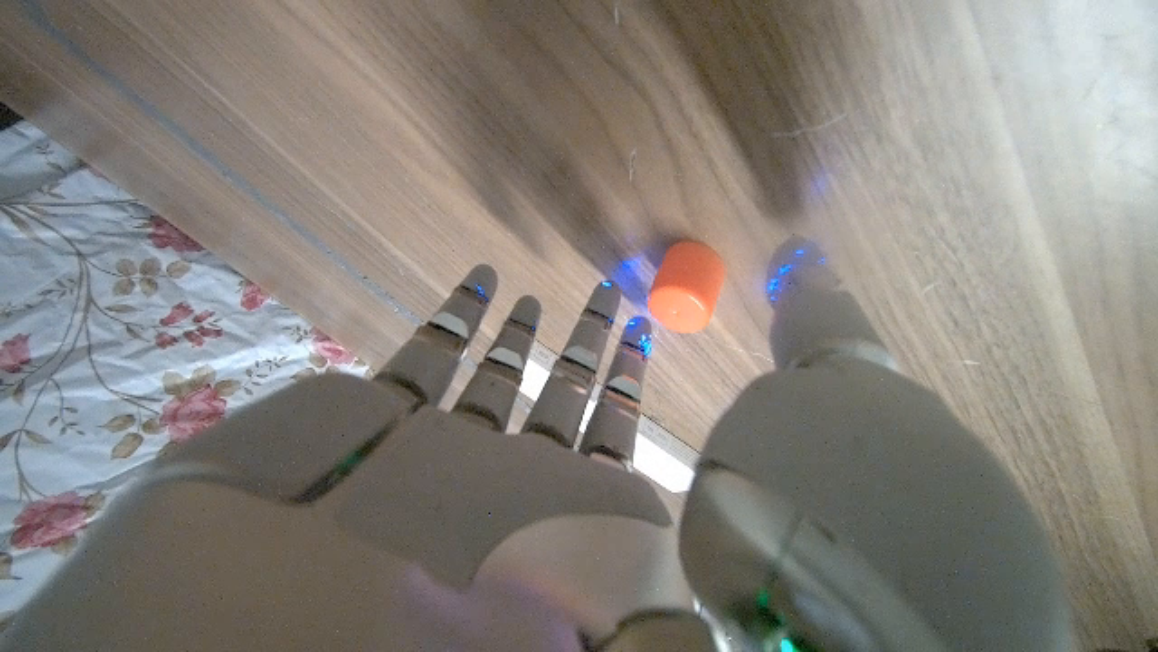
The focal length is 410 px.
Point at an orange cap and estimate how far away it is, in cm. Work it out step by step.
Position in the image: (690, 278)
Edges: (657, 276), (717, 298)
Apparent size = sqrt((717 - 657)**2 + (298 - 276)**2) = 64 px
True size ~ 2.4 cm
Depth = focal length * true size / apparent size = 410 * 2.4 / 64 = 15.4 cm
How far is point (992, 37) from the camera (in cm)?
9.0
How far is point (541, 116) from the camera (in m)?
0.152
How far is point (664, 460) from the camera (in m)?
0.313
